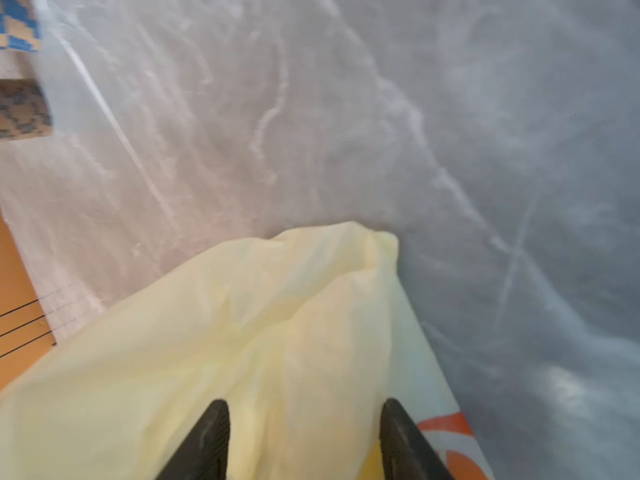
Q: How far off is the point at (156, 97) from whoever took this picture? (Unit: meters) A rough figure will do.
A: 0.15 meters
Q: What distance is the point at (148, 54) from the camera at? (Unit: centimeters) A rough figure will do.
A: 14 centimeters
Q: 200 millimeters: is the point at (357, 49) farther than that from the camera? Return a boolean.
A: False
